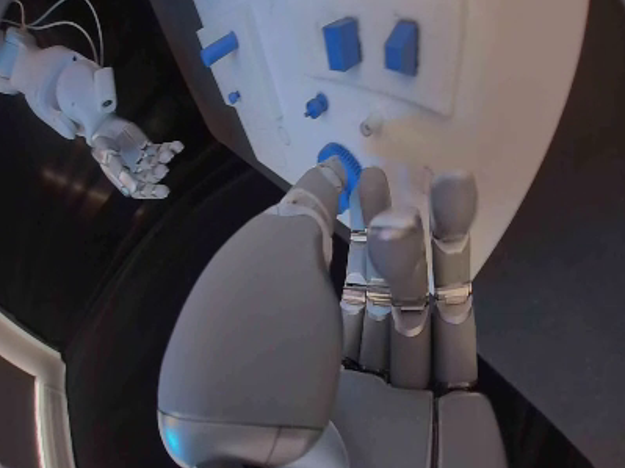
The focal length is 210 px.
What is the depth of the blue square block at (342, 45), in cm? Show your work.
True size ≈ 2.2 cm
Opposite edges: (339, 21), (346, 69)
Apparent size = sqrt((346 - 339)^2 + (69 - 21)^2) = 49 px
Distance = focal length * true size / apparent size = 210 * 2.2 / 49 = 9.4 cm
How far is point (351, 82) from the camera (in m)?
0.122
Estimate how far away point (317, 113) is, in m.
0.156
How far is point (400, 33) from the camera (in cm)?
7.4
